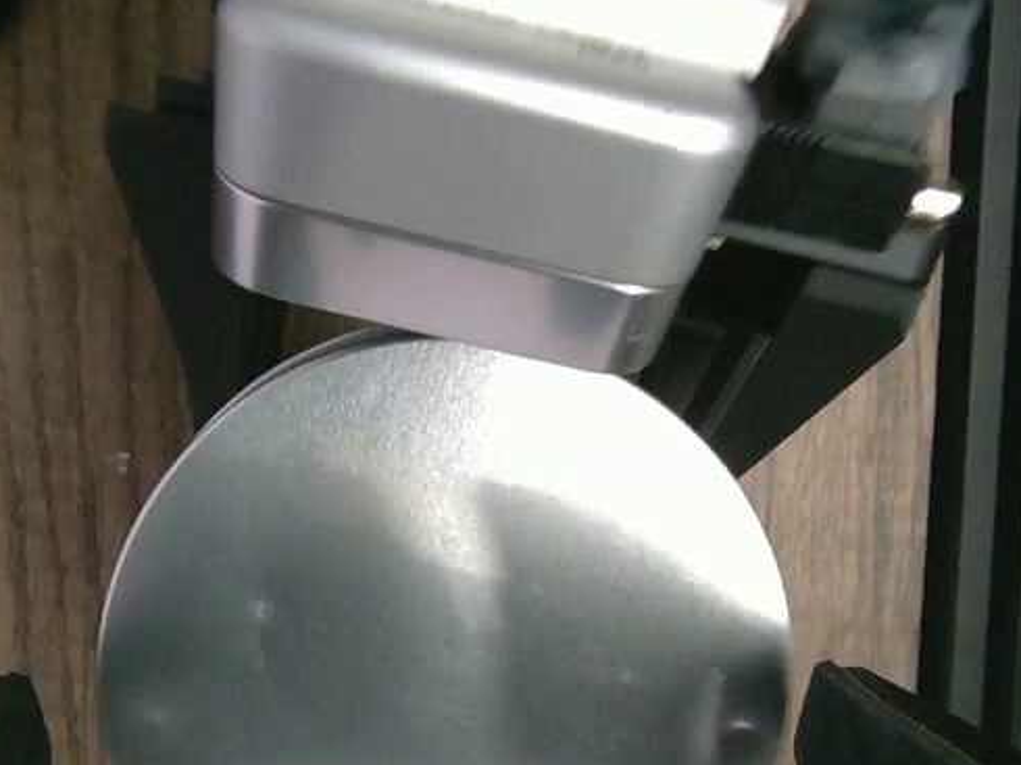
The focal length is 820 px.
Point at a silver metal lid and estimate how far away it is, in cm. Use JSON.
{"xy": [444, 636], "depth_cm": 9.5}
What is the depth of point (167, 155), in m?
0.120
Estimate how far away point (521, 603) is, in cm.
9.4
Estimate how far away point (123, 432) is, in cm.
19.6
